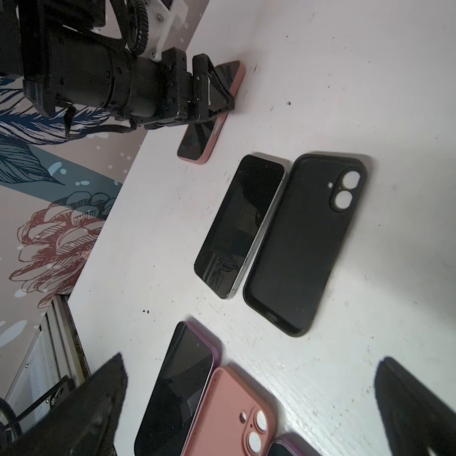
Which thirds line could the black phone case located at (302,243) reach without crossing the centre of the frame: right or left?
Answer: Right
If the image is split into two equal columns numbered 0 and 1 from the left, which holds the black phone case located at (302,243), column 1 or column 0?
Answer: Column 1
